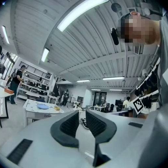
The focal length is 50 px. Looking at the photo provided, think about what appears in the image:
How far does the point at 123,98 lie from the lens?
15.893 ft

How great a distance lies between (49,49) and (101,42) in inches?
86.38

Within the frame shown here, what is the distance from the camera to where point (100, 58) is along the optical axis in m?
1.88

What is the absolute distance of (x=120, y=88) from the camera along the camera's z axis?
435.7cm

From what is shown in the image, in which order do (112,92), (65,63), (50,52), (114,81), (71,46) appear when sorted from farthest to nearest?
(112,92), (114,81), (65,63), (50,52), (71,46)

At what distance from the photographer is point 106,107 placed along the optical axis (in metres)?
3.99

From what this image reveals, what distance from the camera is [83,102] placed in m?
5.17

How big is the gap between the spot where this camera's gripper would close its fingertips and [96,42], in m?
1.95

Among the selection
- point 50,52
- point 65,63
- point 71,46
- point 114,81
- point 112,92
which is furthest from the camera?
point 112,92

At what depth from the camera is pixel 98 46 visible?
4.879ft

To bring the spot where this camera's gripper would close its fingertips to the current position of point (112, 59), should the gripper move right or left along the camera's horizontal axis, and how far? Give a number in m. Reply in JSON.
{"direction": "right", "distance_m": 1.059}

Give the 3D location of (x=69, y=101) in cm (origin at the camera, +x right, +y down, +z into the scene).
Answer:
(-175.1, 208.7, 563.3)

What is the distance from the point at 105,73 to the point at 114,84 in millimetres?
2108

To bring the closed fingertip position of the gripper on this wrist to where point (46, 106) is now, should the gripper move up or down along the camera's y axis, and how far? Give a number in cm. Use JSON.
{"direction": "down", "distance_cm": 41.1}

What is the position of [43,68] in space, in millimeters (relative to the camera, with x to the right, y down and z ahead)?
(-3199, -1286, 3119)

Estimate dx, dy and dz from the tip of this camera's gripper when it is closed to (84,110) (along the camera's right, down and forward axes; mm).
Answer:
(13, 1020, 1764)

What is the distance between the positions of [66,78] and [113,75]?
13.115 feet

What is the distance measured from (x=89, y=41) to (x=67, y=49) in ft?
3.13

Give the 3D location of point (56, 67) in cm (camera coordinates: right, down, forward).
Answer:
(-206.1, -124.8, 335.6)

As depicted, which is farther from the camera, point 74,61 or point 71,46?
point 74,61

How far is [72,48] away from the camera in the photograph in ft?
5.66

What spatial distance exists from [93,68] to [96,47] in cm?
133.3

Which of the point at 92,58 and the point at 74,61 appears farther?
the point at 74,61

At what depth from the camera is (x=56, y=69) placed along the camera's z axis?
3.61 meters

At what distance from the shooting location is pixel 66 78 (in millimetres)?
4670

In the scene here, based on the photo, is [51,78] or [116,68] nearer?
[116,68]

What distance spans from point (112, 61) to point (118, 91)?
15.046ft
